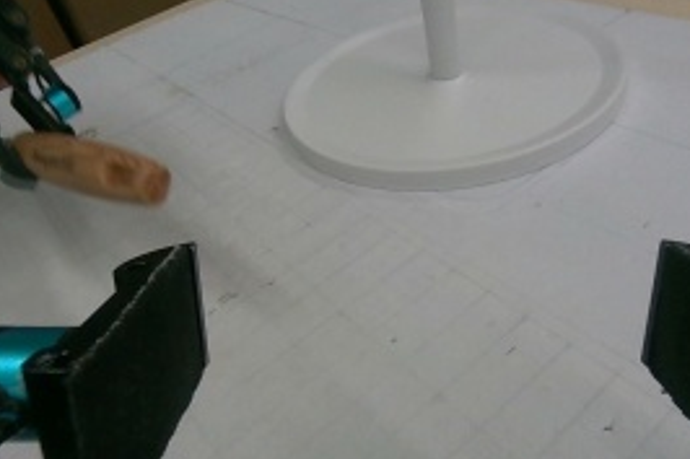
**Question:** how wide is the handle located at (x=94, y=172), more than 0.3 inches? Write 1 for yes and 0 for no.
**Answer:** 1

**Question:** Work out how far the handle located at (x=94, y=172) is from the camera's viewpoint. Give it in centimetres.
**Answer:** 22.8 centimetres

